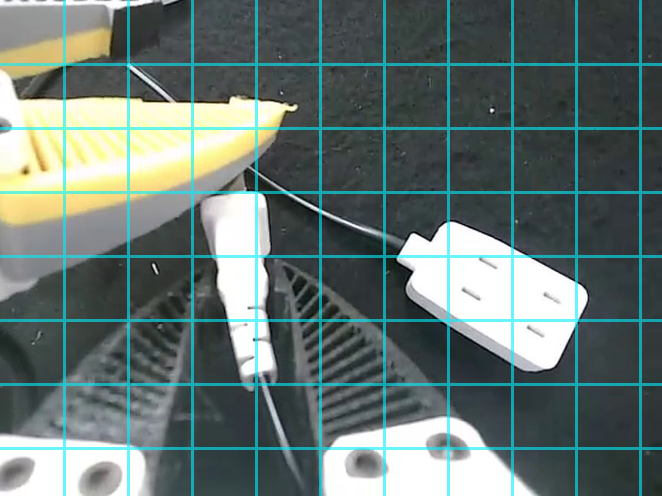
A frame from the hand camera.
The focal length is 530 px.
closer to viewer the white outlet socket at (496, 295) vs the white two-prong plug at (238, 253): the white two-prong plug
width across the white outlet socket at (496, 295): 3 cm
